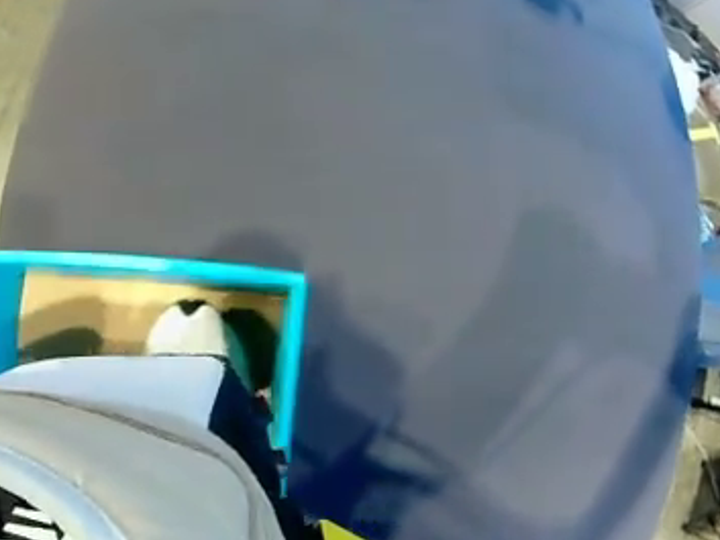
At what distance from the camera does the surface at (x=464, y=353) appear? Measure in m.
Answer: About 0.445 meters from the camera.
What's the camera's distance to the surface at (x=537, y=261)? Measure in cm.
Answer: 47.7 centimeters or so.
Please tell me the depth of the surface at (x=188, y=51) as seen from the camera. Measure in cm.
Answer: Roughly 41.9 centimeters.
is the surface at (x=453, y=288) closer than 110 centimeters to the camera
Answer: Yep.
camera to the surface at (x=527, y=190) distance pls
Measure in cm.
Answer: Looks like 48.4 centimeters.
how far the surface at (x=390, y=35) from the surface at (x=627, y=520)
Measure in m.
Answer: It's about 0.739 meters.
